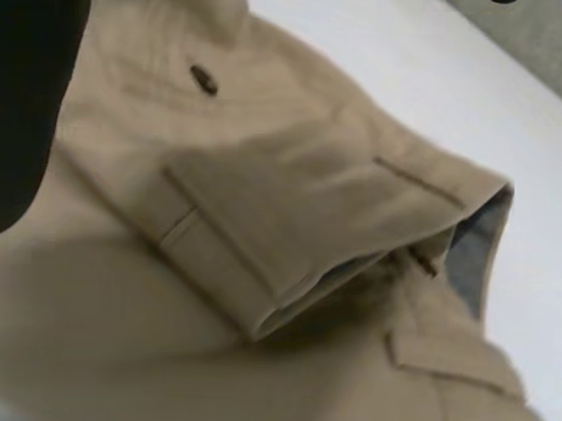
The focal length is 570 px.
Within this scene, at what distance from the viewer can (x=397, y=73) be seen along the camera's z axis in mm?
435

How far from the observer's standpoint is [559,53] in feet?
2.07

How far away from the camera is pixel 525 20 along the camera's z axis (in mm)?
643

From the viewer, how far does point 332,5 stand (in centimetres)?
47.1

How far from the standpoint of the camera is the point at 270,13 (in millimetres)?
400

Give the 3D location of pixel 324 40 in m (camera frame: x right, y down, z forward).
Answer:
(0.032, -0.125, 0.412)

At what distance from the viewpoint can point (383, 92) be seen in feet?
1.31

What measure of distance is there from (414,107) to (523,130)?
148mm

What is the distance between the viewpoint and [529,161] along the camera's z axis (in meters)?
0.44

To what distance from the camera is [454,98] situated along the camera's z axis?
462mm

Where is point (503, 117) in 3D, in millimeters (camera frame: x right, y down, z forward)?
(198, -83, 487)

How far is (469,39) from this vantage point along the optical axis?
61.8 cm

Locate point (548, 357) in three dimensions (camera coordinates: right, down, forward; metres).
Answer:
(0.136, 0.075, 0.280)
